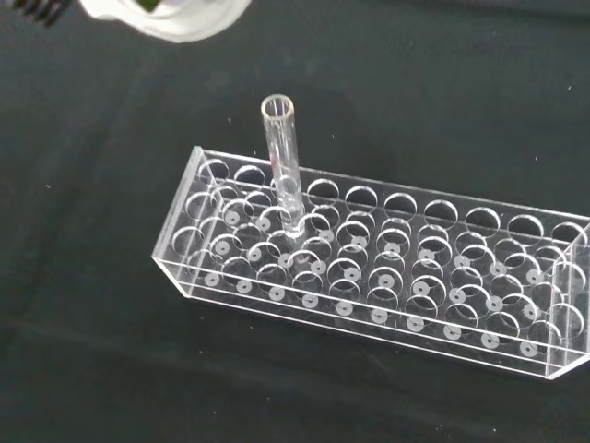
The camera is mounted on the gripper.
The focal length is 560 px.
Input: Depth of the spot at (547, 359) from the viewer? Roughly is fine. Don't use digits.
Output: fourteen inches
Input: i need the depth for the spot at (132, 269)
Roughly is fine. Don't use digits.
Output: sixteen inches
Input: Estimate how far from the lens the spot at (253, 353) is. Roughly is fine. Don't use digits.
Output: fifteen inches
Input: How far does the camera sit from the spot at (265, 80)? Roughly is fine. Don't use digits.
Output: nineteen inches
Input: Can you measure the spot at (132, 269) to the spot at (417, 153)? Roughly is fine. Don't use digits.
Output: nine inches
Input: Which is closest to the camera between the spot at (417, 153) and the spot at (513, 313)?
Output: the spot at (513, 313)
